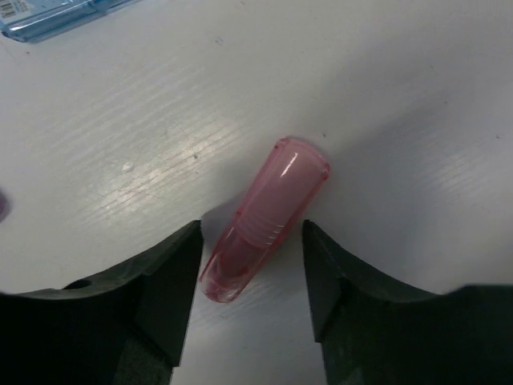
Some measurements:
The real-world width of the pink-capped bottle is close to 0.024 m.
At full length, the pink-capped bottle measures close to 0.084 m.
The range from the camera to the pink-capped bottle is 0.133 m.
